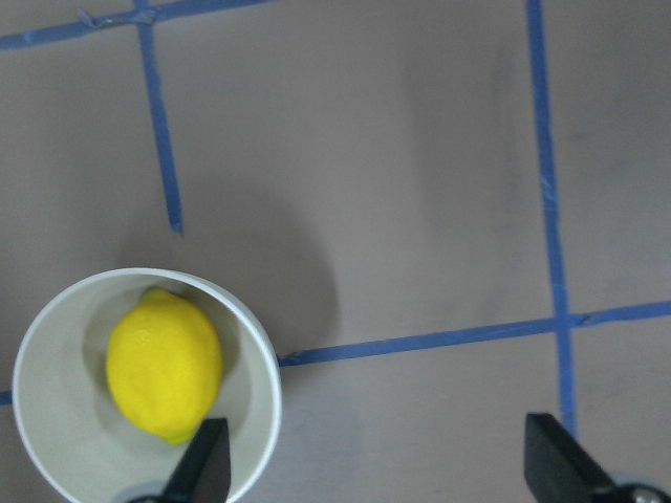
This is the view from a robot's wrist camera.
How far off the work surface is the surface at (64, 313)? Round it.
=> 6 cm
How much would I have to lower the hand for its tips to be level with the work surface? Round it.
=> 17 cm
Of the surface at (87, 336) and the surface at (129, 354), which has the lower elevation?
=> the surface at (87, 336)
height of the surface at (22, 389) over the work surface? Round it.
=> 6 cm
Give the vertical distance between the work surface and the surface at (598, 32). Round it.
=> 0 cm
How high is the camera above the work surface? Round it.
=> 32 cm
